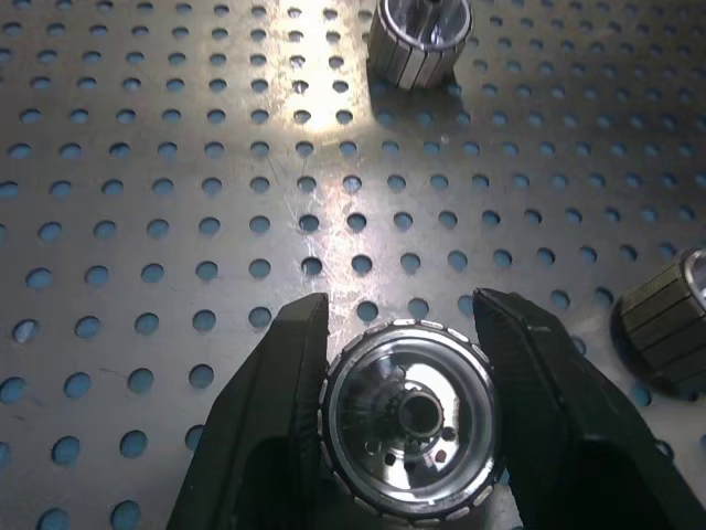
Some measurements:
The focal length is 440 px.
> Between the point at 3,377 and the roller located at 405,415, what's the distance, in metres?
Straight line: 0.104 metres.
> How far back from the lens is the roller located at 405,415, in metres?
0.086 metres, roughly.
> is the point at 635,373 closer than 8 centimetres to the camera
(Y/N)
N.
